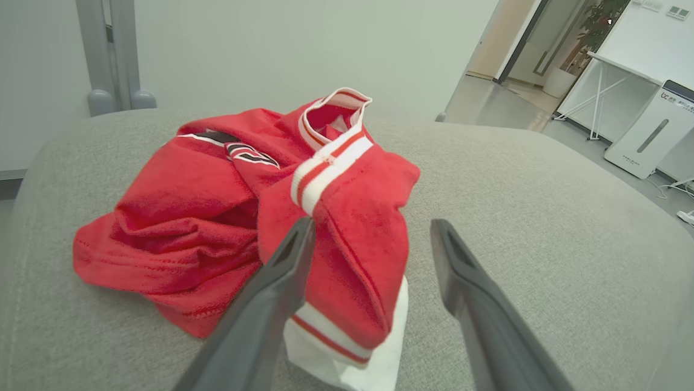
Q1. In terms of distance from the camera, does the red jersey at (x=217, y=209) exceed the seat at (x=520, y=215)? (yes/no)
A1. no

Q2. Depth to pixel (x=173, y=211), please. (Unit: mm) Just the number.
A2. 169

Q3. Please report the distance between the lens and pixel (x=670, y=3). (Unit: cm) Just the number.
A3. 215.4

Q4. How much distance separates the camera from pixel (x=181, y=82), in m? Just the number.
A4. 0.619

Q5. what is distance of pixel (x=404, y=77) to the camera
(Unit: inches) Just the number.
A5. 35.6

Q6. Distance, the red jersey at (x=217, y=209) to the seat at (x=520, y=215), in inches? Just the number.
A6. 13.7

